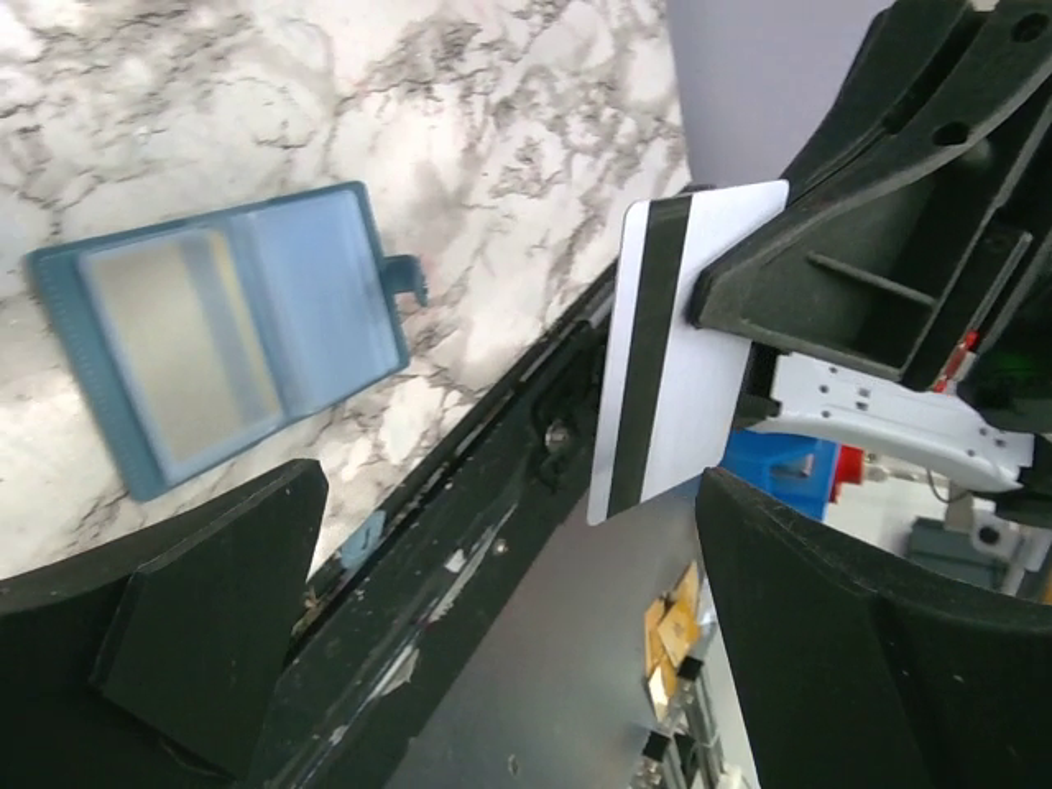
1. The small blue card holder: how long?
It measures roughly 155 mm.
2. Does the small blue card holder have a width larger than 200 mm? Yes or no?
no
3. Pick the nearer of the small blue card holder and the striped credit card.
Going with the striped credit card.
